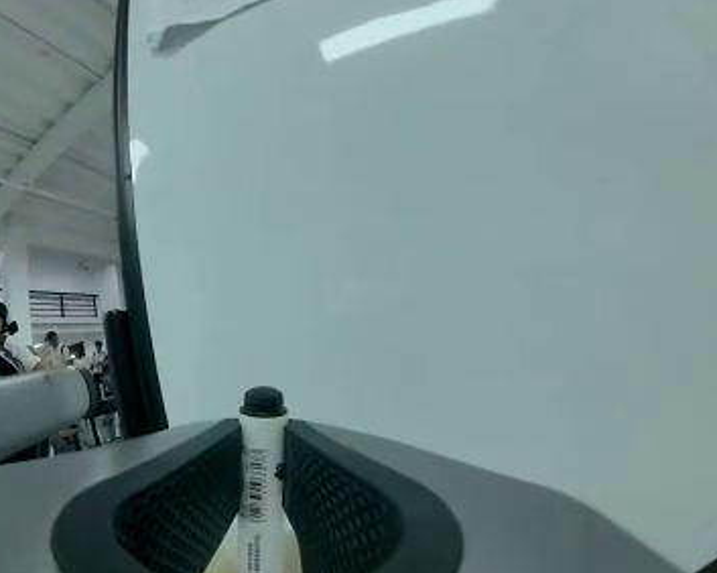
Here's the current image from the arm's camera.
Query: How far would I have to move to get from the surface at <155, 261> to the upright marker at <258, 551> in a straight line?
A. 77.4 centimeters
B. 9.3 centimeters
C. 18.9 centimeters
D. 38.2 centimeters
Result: C
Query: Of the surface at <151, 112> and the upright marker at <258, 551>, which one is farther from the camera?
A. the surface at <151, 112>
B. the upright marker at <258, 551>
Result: A
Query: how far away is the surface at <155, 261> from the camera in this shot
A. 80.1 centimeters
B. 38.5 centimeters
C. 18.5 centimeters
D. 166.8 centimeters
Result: C
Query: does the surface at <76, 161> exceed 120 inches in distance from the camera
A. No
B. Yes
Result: A
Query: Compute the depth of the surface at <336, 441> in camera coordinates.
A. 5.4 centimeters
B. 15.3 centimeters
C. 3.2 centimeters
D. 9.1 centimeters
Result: D
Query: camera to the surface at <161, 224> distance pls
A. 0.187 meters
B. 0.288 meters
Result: A
